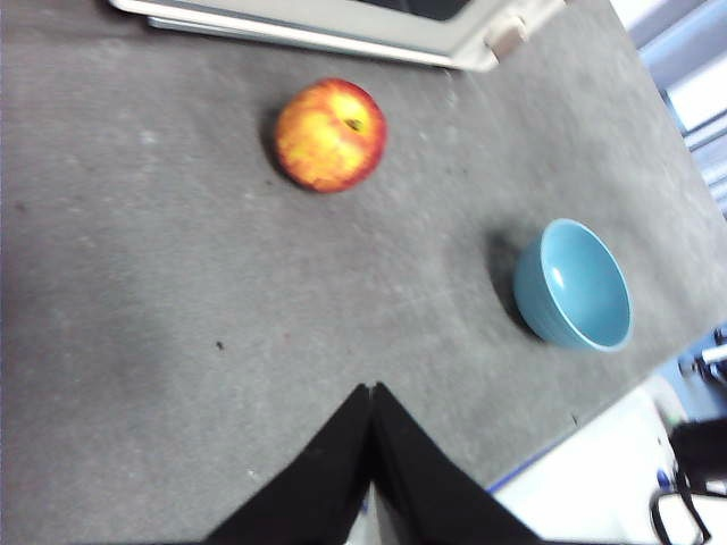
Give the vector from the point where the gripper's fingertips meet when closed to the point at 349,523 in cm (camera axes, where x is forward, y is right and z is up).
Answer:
(-3.4, -0.5, -1.4)

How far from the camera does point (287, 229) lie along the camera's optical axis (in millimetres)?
357

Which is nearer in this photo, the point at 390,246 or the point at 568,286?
the point at 390,246

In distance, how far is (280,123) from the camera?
349mm

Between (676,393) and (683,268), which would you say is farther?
(683,268)

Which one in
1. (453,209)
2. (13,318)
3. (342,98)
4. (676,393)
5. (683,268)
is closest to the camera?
(13,318)

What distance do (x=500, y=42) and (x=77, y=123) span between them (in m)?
0.363

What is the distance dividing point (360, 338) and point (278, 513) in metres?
0.289

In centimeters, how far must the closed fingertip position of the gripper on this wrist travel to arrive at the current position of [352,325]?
23.7

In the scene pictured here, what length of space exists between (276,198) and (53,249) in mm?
141

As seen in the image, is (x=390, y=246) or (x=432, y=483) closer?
(x=432, y=483)

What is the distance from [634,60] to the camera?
0.926m

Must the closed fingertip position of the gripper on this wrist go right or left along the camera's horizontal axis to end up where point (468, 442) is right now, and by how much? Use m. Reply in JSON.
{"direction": "right", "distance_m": 0.070}

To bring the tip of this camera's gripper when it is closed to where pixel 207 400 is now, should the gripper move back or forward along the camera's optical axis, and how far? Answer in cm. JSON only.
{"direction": "forward", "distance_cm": 16.2}

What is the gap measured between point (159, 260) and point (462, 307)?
0.792 ft

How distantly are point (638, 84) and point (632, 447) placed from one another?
670 millimetres

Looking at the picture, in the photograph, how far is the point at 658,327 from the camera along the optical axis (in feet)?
2.009

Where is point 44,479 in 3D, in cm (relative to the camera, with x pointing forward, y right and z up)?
(23.2, -14.7, -9.3)

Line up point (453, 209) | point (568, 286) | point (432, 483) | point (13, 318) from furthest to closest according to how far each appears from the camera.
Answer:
1. point (568, 286)
2. point (453, 209)
3. point (13, 318)
4. point (432, 483)

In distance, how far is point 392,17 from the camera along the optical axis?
0.413 m

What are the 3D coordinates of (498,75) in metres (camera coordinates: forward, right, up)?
(0.613, 0.149, 0.234)

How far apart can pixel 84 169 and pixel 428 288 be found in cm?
25.1

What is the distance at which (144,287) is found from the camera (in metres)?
0.287

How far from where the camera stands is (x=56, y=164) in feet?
0.934

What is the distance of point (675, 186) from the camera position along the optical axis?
81.0cm

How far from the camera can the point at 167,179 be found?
0.319 metres

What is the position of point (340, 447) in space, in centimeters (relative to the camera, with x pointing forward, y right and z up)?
(8.9, -0.5, -3.0)
